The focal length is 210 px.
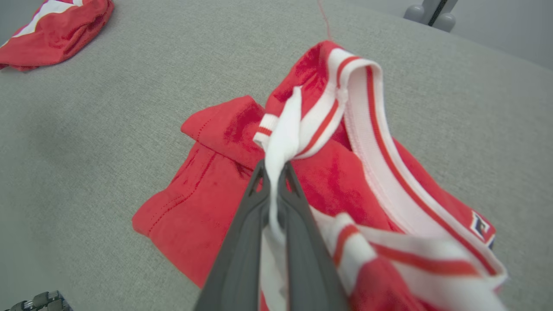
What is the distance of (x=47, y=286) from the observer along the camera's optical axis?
17.8 cm

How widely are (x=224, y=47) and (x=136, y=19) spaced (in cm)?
17.2

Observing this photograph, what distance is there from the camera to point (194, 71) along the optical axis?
0.811 ft

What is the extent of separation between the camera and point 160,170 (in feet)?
0.66

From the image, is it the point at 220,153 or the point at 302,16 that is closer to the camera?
the point at 220,153

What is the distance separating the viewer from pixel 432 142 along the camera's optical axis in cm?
18.7

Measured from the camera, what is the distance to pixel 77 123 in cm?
24.0

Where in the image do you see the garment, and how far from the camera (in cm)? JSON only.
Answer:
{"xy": [207, 195], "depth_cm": 17.5}

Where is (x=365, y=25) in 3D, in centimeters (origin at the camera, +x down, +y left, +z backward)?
(-16.7, -11.8, -27.4)

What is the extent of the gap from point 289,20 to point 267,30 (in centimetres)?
3.5

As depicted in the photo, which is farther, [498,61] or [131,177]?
[498,61]

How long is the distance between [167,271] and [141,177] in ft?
0.30

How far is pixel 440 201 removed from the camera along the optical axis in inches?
5.38

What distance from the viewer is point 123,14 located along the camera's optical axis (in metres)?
0.33

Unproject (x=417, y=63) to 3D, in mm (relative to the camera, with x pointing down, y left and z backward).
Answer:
(-100, -160, -234)

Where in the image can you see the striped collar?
(367,112)

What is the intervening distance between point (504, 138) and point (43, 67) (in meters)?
0.57

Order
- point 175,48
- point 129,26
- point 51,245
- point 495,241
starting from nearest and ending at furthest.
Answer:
point 495,241, point 51,245, point 175,48, point 129,26

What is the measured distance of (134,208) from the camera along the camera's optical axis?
0.19 meters
